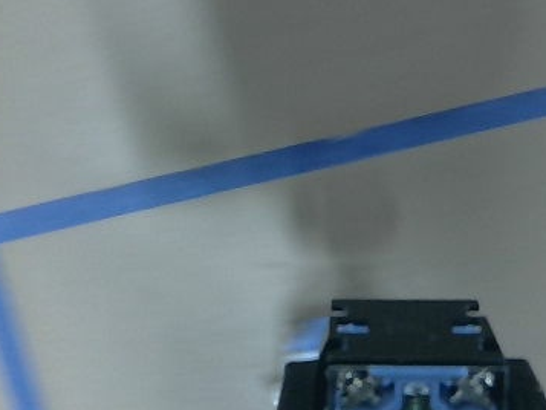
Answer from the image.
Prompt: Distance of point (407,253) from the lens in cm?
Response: approx. 24.7 cm

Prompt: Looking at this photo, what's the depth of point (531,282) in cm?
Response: approx. 25.0 cm

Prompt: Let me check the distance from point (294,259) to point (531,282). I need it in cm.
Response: approx. 8.6 cm

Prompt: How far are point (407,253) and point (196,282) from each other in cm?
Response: approx. 7.3 cm

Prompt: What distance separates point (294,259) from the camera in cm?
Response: approx. 24.7 cm

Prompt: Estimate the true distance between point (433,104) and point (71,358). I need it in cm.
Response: approx. 15.2 cm

